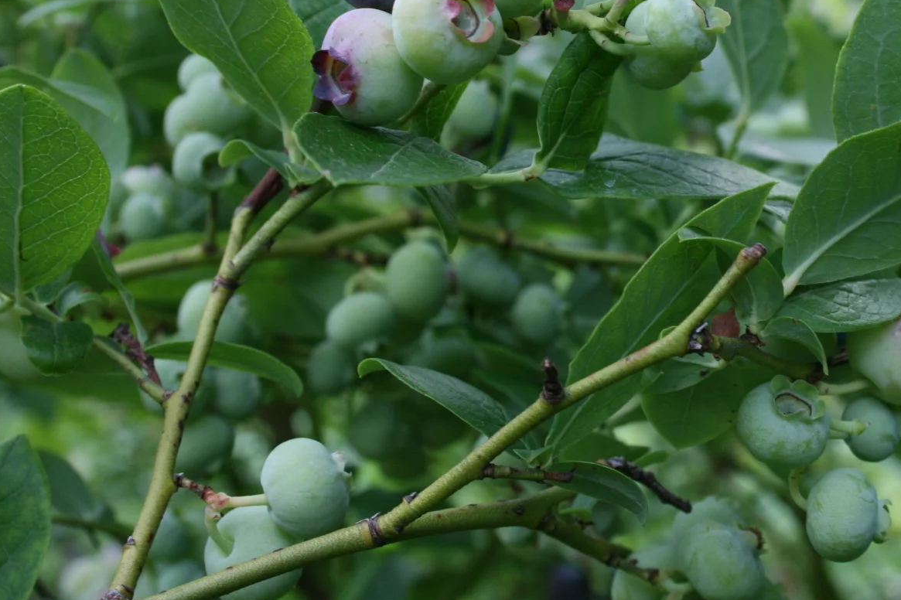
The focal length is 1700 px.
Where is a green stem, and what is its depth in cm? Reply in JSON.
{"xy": [439, 490], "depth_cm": 18.2}
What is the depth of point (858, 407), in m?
0.204
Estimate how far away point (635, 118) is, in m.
0.272
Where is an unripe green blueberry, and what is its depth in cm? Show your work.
Location: (364, 69)
Edges: (340, 15), (390, 125)
Size in the image = sqrt((390 - 340)^2 + (125 - 15)^2) = 121 px
Actual size ≈ 1.3 cm
Depth = focal length * actual size / size in the image = 1700 * 1.3 / 121 = 18.3 cm
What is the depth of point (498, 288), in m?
0.255
